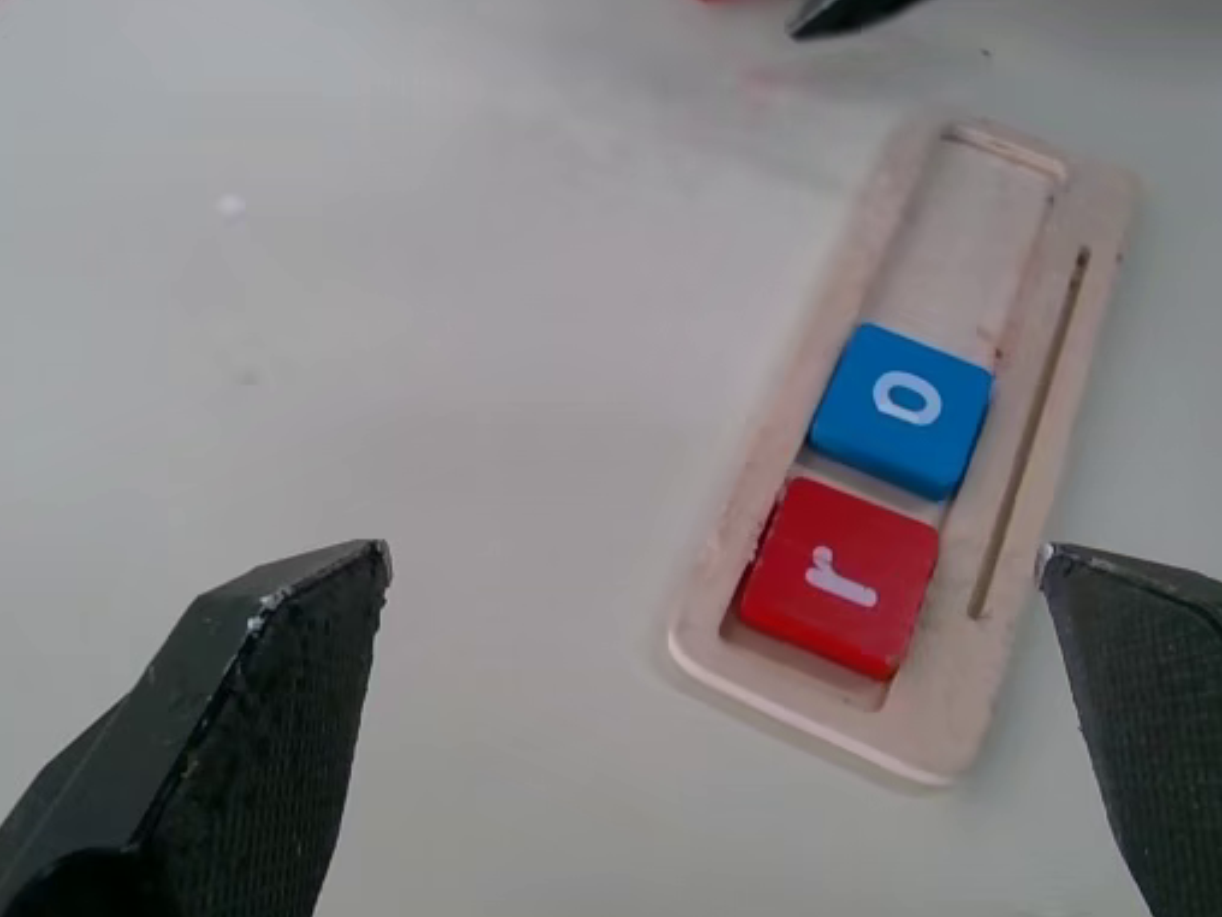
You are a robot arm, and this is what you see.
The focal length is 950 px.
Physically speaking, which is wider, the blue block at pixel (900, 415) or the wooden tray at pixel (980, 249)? wooden tray
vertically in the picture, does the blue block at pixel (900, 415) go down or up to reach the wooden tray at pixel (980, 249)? up
